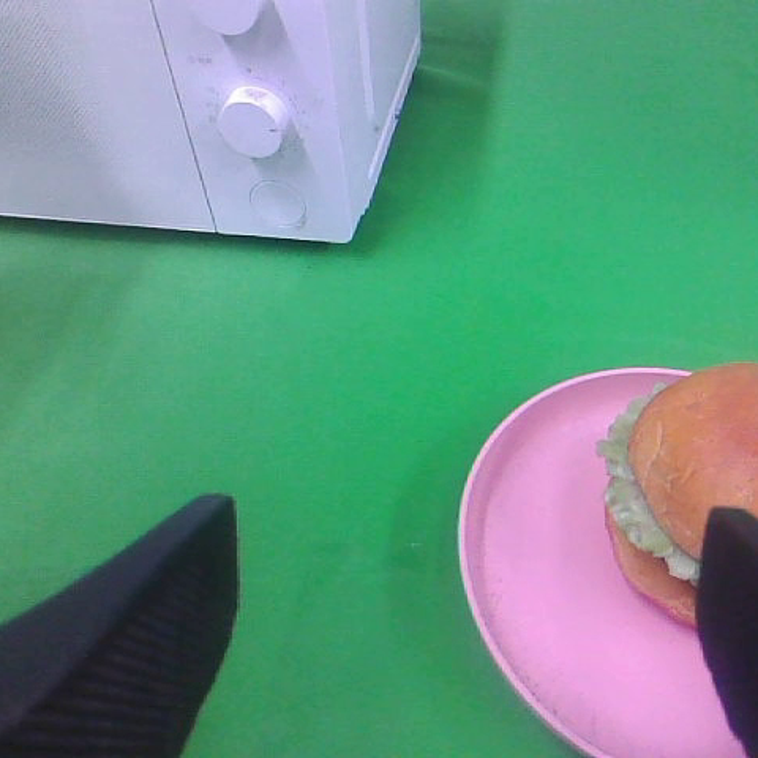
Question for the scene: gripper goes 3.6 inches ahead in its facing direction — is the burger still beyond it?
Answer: Yes.
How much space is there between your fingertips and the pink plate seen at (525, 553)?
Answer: 10.6 inches.
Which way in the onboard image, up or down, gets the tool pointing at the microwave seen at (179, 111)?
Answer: Up.
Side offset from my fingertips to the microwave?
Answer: Left by 6.4 inches.
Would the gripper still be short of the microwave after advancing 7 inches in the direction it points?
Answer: Yes.
